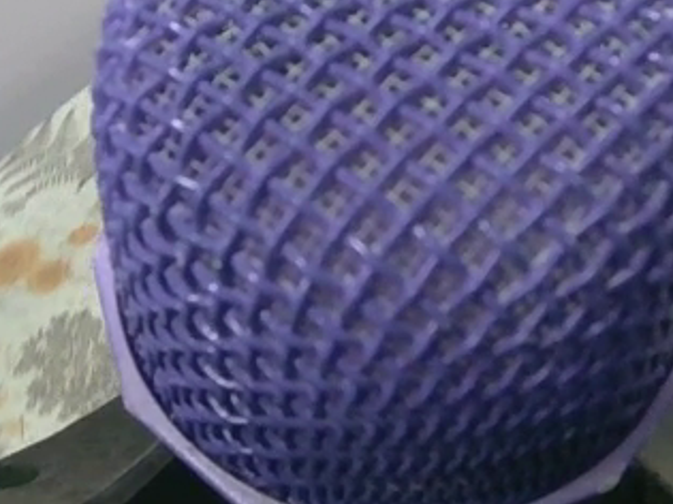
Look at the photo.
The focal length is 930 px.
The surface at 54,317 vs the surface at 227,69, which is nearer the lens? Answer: The surface at 227,69.
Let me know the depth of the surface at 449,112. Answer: 6.3 cm.
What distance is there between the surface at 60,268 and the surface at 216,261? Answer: 60.2 cm.
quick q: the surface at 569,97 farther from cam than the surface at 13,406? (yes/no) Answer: No.
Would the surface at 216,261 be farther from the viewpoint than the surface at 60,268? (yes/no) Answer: No.
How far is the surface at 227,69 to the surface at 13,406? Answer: 54.4 cm.
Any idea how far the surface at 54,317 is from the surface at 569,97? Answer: 58.2 cm.
